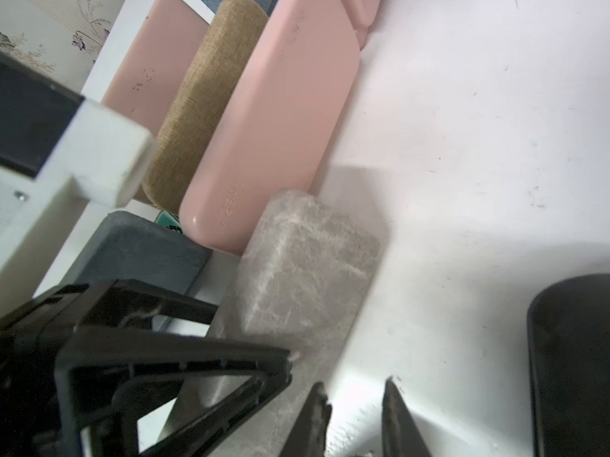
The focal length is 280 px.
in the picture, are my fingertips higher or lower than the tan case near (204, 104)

Lower.

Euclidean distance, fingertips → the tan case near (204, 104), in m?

About 0.20 m.

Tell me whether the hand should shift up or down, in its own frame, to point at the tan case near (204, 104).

Up.

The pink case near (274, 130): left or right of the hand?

Left.

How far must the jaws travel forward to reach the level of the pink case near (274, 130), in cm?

About 12 cm.

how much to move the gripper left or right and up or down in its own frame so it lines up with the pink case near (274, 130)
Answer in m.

0.04 m to the left, 0.07 m up.

